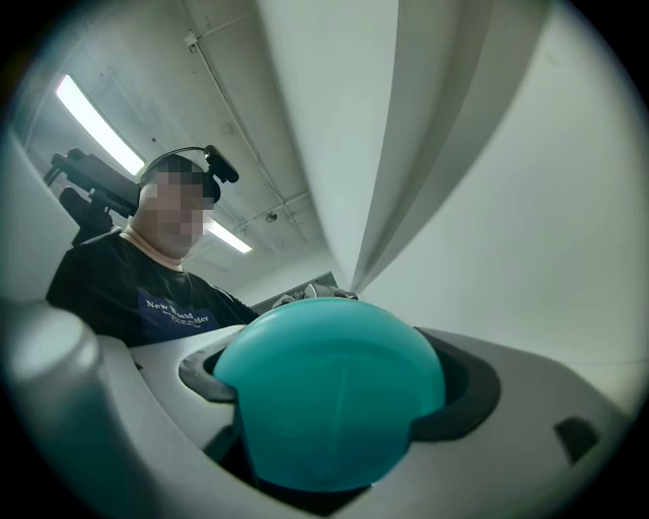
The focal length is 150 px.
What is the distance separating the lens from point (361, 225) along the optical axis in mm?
722

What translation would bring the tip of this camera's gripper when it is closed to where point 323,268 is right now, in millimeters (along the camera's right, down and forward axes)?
(-124, 248, 3488)

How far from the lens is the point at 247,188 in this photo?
208.3 centimetres

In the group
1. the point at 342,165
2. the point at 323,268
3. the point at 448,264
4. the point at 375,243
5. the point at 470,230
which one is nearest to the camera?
the point at 470,230

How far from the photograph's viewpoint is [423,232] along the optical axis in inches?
21.88

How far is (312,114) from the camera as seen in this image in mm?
585

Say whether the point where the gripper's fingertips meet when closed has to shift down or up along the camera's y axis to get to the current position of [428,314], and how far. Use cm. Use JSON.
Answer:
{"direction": "down", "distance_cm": 28.3}

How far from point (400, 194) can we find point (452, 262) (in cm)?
32.6

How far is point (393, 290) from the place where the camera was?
1.152 metres

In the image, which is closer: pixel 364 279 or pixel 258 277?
pixel 364 279

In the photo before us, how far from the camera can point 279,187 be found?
2108mm

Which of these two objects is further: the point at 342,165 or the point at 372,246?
the point at 372,246

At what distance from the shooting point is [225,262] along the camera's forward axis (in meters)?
3.547

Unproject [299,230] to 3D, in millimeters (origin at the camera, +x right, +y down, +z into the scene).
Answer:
(-659, -548, 3313)

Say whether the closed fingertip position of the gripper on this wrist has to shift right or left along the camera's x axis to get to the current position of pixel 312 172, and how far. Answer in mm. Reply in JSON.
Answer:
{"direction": "left", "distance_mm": 144}

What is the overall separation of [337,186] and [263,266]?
11.813ft

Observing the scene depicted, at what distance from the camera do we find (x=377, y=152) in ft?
1.113

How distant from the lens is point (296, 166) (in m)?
1.934

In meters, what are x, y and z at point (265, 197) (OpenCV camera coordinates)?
(-1.087, -0.985, 2.384)

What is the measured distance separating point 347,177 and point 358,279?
5.224 feet

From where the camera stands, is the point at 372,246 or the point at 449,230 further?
the point at 372,246

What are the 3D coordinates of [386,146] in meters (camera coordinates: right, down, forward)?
(0.140, -0.267, 0.316)

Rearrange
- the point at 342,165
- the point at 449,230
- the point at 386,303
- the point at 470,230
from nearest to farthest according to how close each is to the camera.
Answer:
the point at 470,230, the point at 449,230, the point at 342,165, the point at 386,303

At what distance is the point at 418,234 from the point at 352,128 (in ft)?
1.562

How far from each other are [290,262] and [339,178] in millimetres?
3265

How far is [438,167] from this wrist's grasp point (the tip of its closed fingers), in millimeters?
506

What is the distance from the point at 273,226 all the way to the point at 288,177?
4.265 ft
